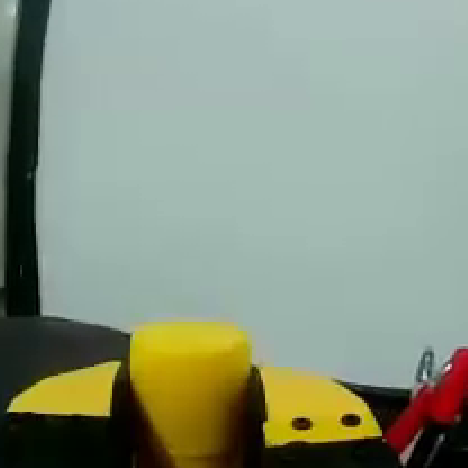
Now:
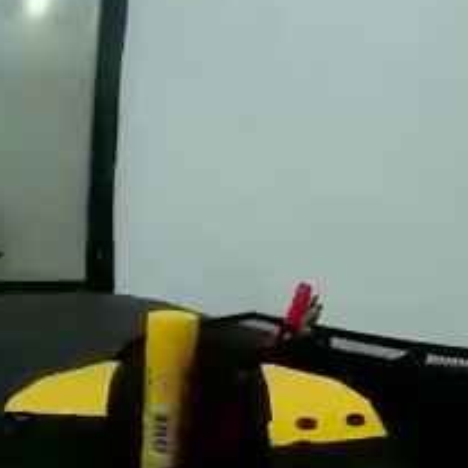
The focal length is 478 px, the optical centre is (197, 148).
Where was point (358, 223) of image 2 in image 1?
[357, 227]
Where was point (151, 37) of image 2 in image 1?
[83, 14]
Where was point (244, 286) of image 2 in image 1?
[205, 308]
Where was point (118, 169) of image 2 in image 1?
[42, 170]
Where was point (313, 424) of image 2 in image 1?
on the gripper
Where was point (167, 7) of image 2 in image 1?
out of view
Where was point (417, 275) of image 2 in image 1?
[436, 287]
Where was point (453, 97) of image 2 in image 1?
out of view
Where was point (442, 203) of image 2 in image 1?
[466, 198]
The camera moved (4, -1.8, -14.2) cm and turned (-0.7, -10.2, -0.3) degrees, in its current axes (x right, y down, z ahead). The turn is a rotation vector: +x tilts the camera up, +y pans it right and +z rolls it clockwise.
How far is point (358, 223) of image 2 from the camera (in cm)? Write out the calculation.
Match in image 1: (357, 227)
Lens distortion: too large to triangulate
Depth by eye ≈ 57.1 cm
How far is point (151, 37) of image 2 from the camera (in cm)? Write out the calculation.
Match in image 1: (83, 14)
Lens distortion: too large to triangulate
Depth by eye ≈ 100.6 cm
